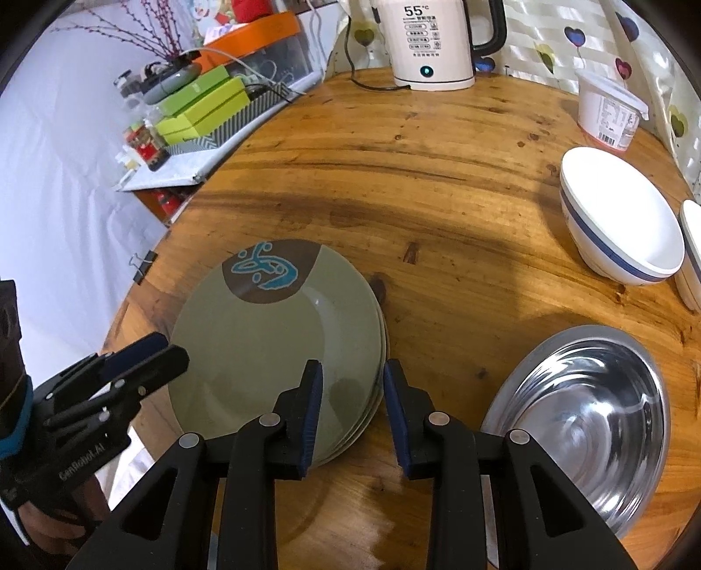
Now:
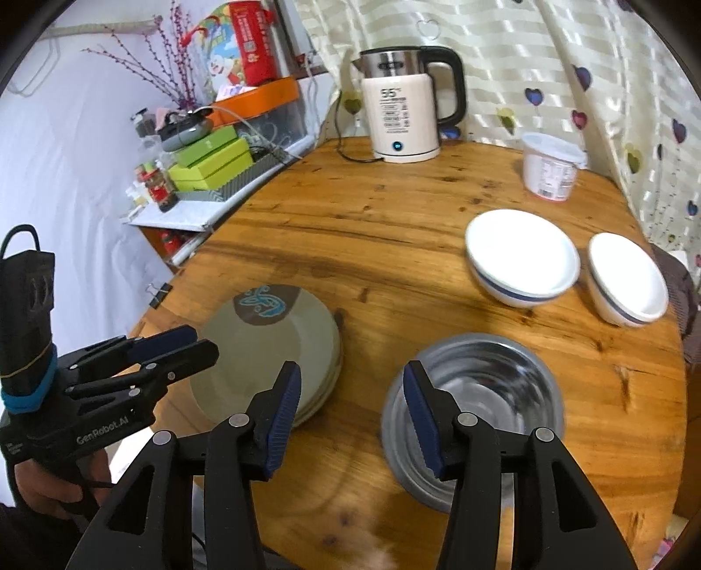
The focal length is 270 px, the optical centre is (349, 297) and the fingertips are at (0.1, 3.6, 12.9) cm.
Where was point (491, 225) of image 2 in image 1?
[586, 162]
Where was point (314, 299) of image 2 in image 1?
[340, 260]
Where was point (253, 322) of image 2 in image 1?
[252, 299]
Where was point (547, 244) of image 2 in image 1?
[642, 201]
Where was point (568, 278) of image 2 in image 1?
[675, 248]
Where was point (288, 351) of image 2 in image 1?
[306, 347]
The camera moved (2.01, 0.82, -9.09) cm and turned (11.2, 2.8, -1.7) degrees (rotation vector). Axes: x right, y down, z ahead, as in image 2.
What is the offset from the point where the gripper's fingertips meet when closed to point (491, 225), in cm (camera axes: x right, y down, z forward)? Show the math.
In image 1: (586, 162)
Lens distortion: too large to triangulate
Estimated depth: about 22.9 cm
Right of the camera: about 13.8 cm
Down from the camera: about -7.0 cm
Offset = (right, down, depth) - fingertips = (13.8, -7.0, 22.9) - (0.1, 3.6, 12.9) = (13.7, -10.6, 10.0) cm
Between the fingers? no
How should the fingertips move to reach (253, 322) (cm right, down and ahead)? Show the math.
In image 1: (252, 299)
Lens distortion: small
Corrected for the turn = (252, 299) rotated by (-11.2, -2.8, 1.7) degrees = (234, 350)
Disparity in y = 350 - 322 = 28 px
Pixels from centre = 350 - 297 = 53 px
Depth = (focal length * move down - pixels from centre * move ahead) / disparity = (270 * 0.82 - 53 * (-9.09)) / 28 = (221.4 - (-481.77)) / 28 = 703.17 / 28 = 25.1 cm
Right of the camera: about -9.4 cm
Down from the camera: about 2.4 cm
Offset = (right, down, depth) - fingertips = (-9.4, 2.4, 25.1) - (0.1, 3.6, 12.9) = (-9.5, -1.2, 12.2) cm
Between the fingers? no
